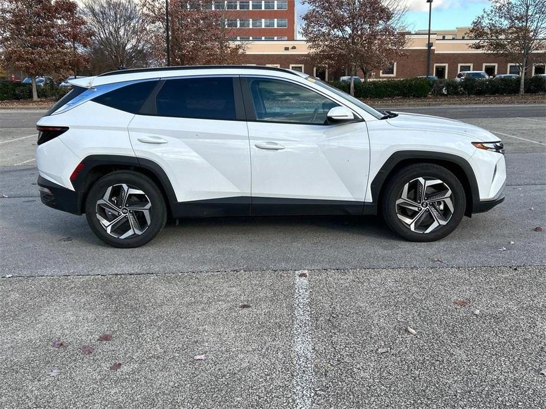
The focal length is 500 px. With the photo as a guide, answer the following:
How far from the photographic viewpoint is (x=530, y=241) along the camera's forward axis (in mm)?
5066

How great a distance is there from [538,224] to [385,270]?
235 cm

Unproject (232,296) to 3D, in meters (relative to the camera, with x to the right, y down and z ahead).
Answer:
(-0.32, 0.73, 3.99)

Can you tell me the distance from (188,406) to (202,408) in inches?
3.2

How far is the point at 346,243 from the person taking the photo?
5148 millimetres

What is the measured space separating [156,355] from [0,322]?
4.40ft

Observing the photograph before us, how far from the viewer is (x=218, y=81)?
502 centimetres

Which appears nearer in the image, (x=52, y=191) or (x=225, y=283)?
(x=225, y=283)

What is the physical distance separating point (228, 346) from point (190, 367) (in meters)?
0.31

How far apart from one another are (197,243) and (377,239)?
1.88 meters

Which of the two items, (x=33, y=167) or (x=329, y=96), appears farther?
(x=33, y=167)

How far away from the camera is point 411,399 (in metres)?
2.69

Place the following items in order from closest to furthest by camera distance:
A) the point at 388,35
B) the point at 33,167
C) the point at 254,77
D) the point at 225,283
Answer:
the point at 225,283
the point at 254,77
the point at 33,167
the point at 388,35

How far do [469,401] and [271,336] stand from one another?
1.28 meters

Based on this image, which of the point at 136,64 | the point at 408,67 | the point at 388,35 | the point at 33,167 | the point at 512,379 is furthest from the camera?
the point at 408,67

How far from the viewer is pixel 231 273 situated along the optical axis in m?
4.45

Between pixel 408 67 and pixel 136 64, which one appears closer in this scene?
pixel 136 64

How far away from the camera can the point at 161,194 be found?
5051mm

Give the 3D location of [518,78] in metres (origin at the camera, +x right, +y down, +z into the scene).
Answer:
(15.76, -8.13, 32.34)

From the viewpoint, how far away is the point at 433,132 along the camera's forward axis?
493 centimetres

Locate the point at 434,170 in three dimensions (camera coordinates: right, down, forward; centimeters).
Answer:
(158, -34, 493)

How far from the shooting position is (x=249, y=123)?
4.90m

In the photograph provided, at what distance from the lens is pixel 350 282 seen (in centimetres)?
418
